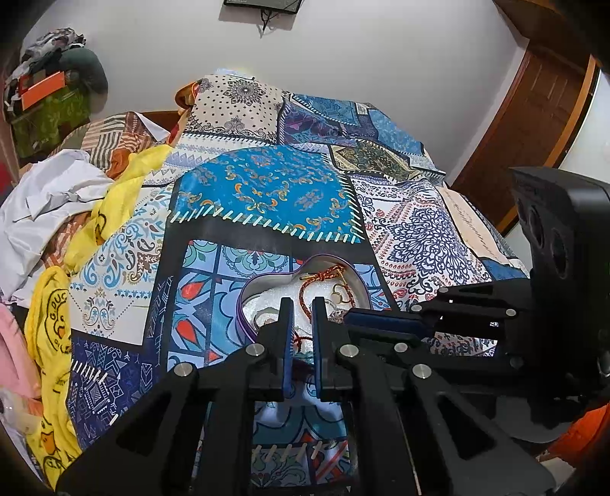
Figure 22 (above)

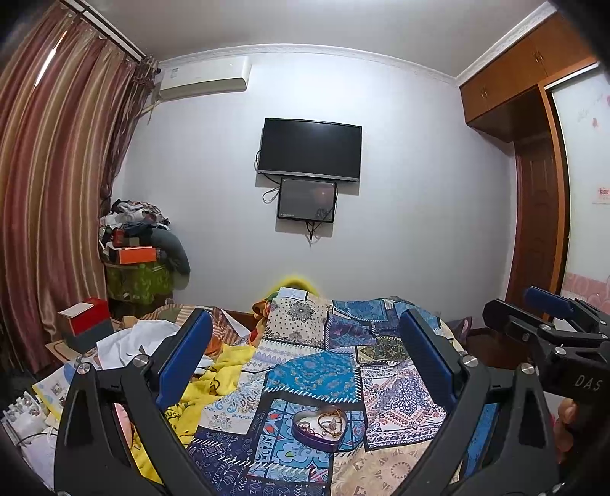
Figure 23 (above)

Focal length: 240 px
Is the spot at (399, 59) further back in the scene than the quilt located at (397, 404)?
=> yep
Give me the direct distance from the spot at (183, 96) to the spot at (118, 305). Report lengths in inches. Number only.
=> 73.2
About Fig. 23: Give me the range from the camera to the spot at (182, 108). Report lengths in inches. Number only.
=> 63.4
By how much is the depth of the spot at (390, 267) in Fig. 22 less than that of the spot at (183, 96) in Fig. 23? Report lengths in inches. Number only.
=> 53.5
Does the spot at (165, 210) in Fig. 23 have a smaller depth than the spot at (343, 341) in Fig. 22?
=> nope
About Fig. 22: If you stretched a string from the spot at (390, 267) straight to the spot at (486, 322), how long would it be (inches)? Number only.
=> 5.8
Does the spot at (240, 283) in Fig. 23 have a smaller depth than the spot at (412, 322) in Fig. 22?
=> nope
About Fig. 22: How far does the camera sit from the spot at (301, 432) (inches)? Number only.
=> 4.7
